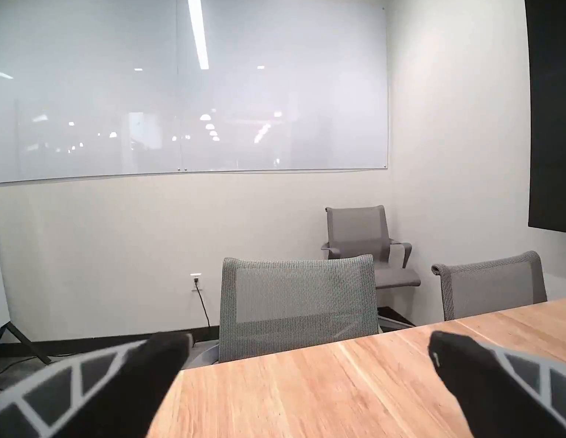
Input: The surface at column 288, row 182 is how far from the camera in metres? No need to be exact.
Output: Roughly 2.5 meters
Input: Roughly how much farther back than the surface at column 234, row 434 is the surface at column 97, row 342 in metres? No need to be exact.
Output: Roughly 1.8 meters
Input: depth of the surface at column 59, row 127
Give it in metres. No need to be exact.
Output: Roughly 2.2 meters
